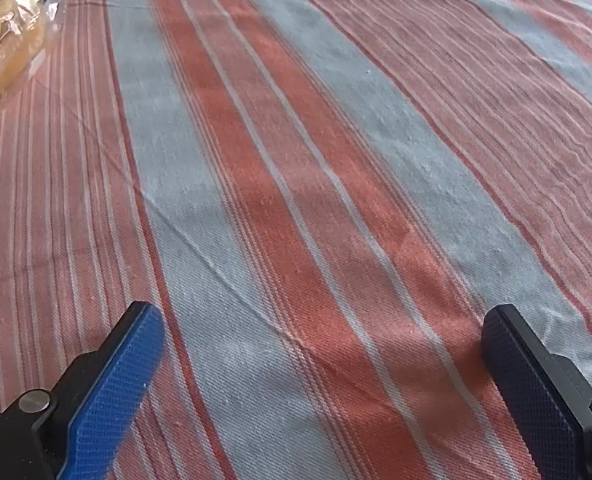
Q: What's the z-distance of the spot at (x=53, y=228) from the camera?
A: 0.147 meters
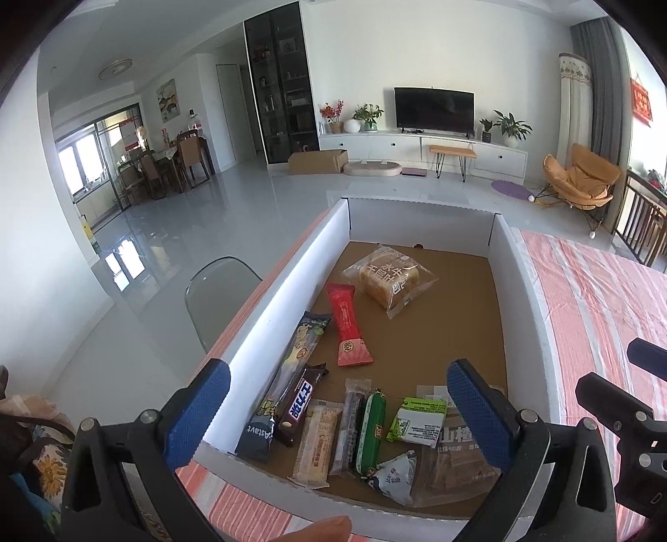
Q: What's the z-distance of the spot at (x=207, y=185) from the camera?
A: 3.270 meters
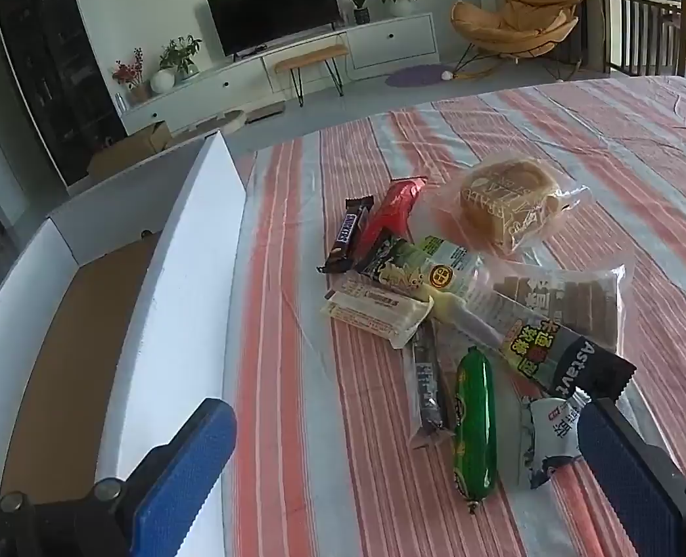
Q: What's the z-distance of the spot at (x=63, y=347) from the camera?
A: 0.395 meters
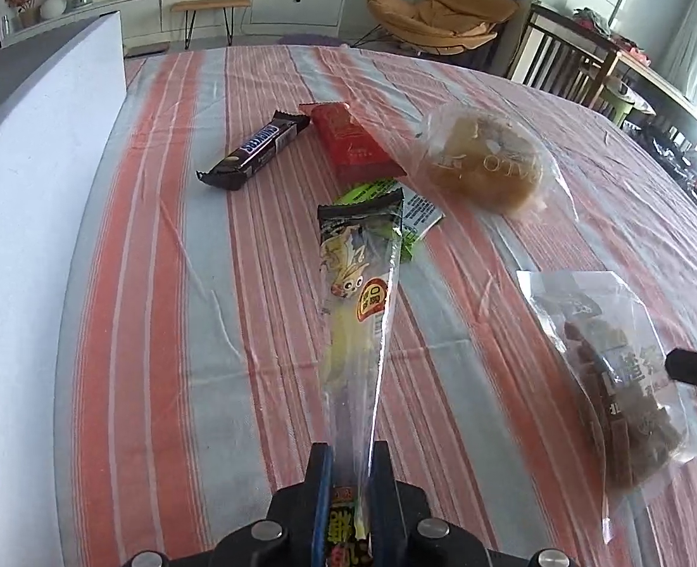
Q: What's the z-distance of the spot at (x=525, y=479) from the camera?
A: 0.144 meters
